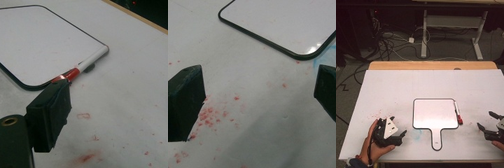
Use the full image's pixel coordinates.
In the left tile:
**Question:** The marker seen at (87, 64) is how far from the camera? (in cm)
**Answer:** Around 22.6 cm.

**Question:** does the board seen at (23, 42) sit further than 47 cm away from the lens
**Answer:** no

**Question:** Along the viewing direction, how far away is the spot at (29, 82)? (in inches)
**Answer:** Roughly 7.6 in.

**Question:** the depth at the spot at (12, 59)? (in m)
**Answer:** 0.215 m, roughly.

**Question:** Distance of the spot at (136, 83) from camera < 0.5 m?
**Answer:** yes

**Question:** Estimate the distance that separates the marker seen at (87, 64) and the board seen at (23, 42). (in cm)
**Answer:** ~10.3 cm

